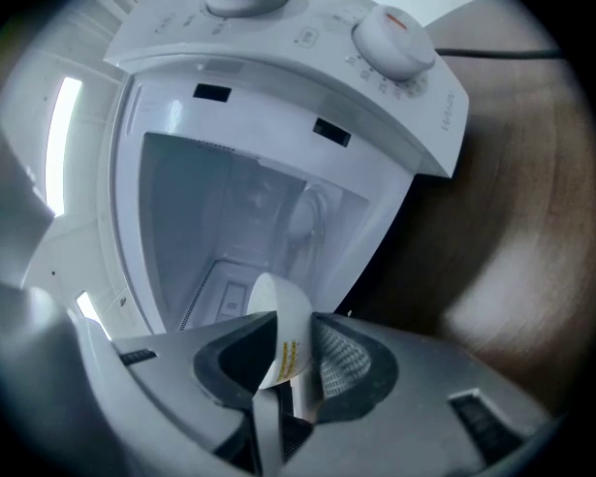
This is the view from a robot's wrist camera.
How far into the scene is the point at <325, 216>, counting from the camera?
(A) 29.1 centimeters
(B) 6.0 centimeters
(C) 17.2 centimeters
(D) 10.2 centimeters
(C) 17.2 centimeters
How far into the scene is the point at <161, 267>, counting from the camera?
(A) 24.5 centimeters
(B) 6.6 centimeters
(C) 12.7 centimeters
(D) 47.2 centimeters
(C) 12.7 centimeters
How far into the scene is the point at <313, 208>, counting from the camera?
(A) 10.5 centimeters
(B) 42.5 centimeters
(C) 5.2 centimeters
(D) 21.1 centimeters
(D) 21.1 centimeters
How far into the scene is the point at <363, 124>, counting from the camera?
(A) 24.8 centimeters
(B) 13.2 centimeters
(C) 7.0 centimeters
(C) 7.0 centimeters
